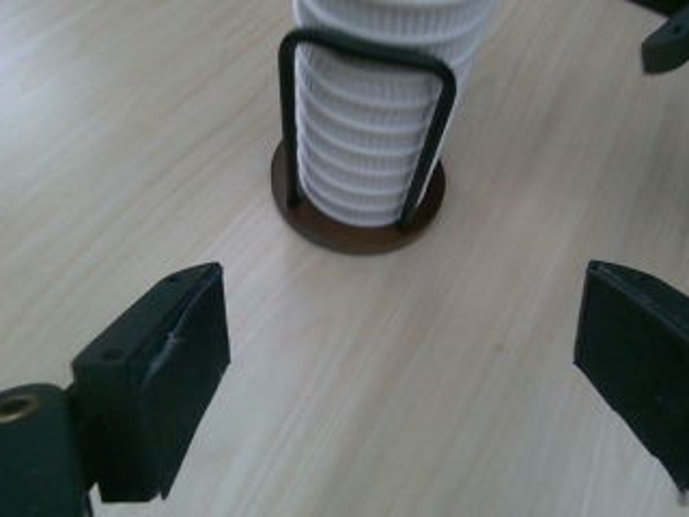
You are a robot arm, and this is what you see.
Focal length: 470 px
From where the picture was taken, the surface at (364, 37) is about 168 millimeters away.
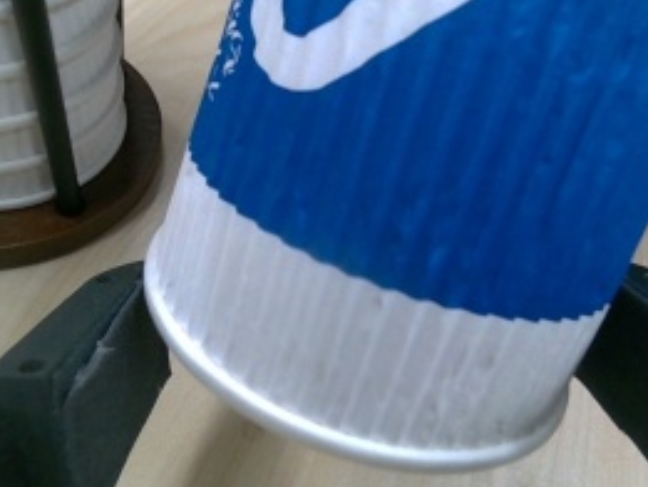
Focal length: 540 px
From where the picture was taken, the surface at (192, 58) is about 239 millimeters away.
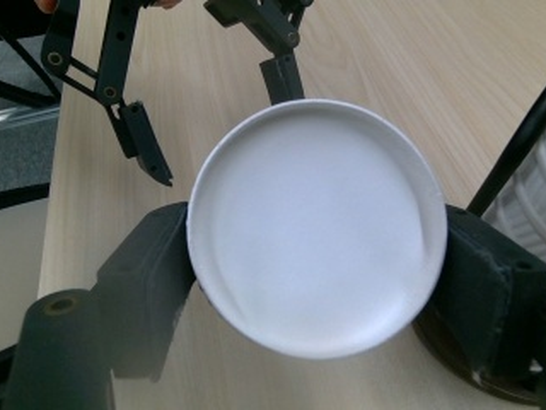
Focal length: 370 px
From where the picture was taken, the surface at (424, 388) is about 188 millimeters away.
